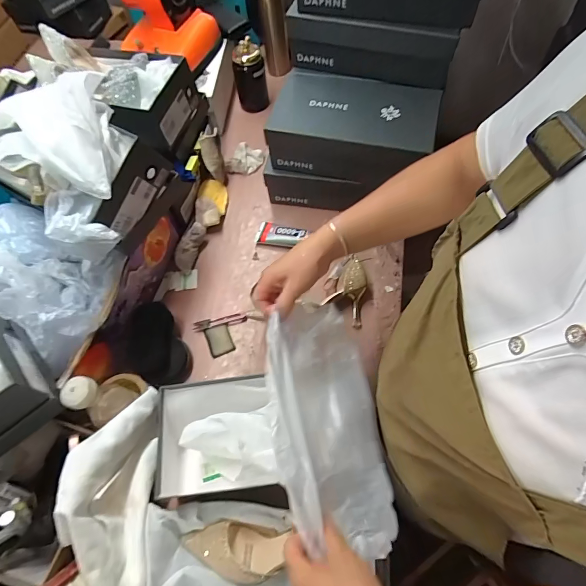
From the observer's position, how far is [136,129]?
0.67 metres

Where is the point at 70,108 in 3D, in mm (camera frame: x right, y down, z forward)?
(-300, -249, 506)

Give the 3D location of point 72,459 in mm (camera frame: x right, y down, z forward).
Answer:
(-286, 216, 486)

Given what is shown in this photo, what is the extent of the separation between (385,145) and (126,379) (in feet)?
1.93

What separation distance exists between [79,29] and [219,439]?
1349mm

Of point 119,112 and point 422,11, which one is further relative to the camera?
point 119,112

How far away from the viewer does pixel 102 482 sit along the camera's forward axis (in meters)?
0.50

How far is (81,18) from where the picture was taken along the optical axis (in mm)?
1163

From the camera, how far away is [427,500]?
1.359ft

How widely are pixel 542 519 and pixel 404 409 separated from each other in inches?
6.71

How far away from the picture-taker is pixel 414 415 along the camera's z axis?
0.37m

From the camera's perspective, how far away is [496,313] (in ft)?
0.88

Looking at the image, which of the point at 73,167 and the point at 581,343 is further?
the point at 73,167

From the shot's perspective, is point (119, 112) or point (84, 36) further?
point (84, 36)

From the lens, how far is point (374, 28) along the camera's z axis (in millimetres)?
637

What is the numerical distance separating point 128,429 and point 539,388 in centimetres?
51.7

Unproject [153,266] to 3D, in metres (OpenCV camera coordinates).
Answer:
(-0.269, -0.052, 0.726)

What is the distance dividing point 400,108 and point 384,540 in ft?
2.16

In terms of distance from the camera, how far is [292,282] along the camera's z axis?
1.550ft

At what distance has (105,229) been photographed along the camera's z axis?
0.52m

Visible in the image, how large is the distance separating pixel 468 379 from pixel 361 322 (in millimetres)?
423

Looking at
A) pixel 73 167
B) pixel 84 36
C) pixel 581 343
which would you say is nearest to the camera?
pixel 581 343

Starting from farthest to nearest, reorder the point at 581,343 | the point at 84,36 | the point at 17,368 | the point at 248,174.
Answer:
the point at 84,36, the point at 248,174, the point at 17,368, the point at 581,343
